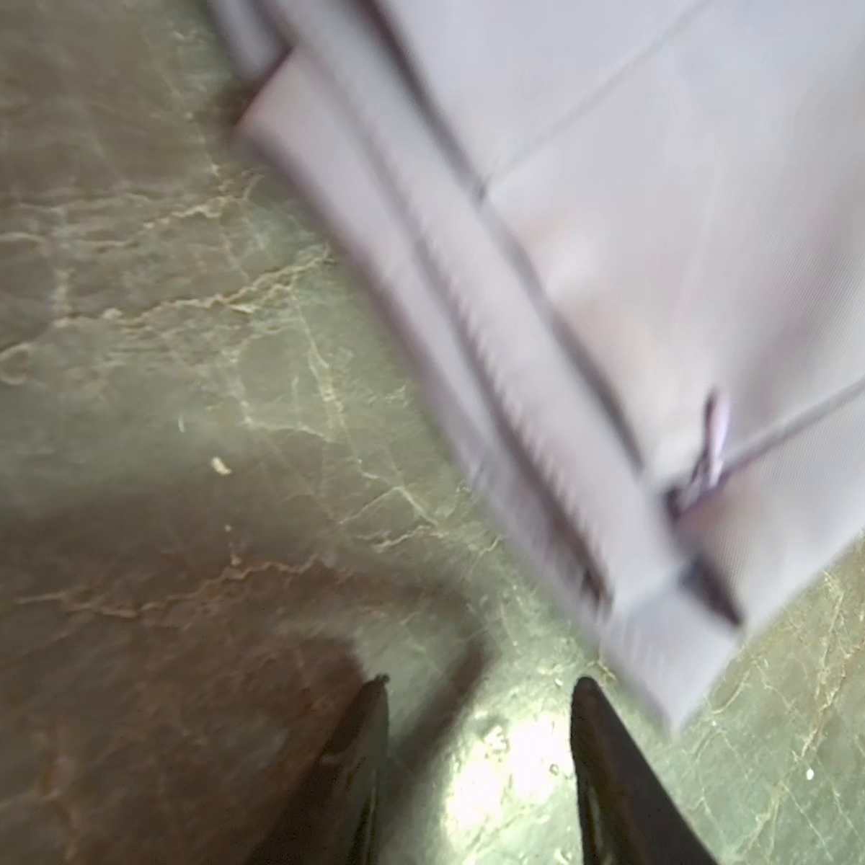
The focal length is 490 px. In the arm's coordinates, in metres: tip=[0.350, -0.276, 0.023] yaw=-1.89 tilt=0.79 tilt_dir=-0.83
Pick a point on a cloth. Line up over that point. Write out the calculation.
Cloth: pixel (736, 247)
Where the gripper would land: (452, 685)
Error right in the image: about 0.045 m
Error up in the image: about 0.086 m
Image right, in the arm's axes = (cos(yaw), sin(yaw)) = (cos(-1.89), sin(-1.89)) = (-0.314, -0.949)
Image up, in the arm's axes = (-sin(yaw), cos(yaw)) = (0.949, -0.314)
Move = error right * image right + error up * image up = 0.045 * (-0.314, -0.949) + 0.086 * (0.949, -0.314) = (0.067, -0.070) m
Goal = tip + move = (0.350, -0.276) + (0.067, -0.070) = (0.417, -0.346) m
Length of the move = sqrt(0.067^2 + (-0.070)^2) = 0.097 m
Already lined up (within 0.02 m)? 0.097 >= 0.02, so no
